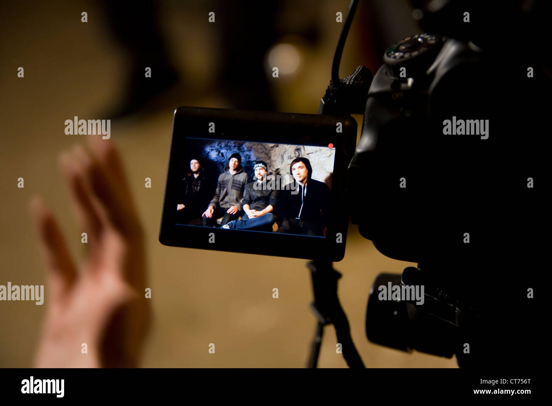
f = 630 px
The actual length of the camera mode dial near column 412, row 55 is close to 2 cm.
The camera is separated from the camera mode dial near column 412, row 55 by 23 cm.
